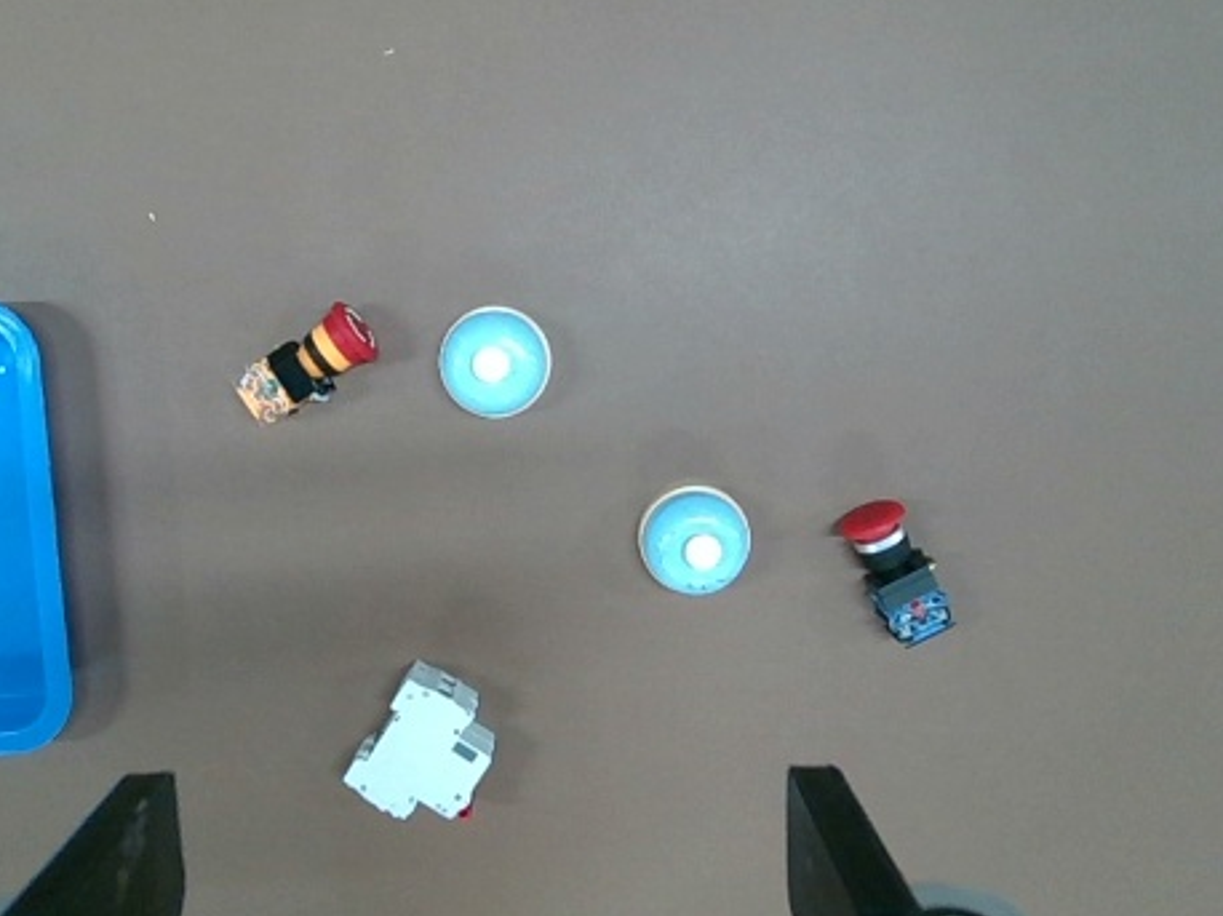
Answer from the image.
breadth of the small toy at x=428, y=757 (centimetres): 6.2
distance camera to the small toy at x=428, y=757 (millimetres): 586
